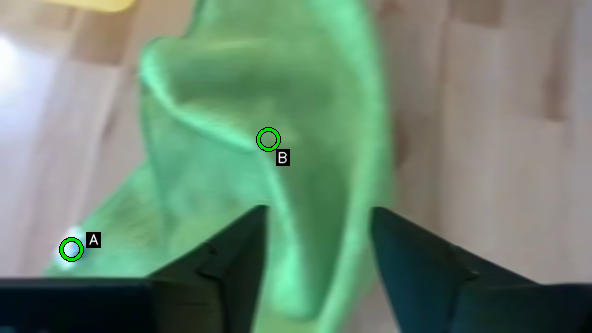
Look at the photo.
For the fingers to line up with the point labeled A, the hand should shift 155 millimetres left.
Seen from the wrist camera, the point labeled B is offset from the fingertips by 29 millimetres left.
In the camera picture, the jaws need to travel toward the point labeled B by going up.
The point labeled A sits 188 millimetres from the camera.
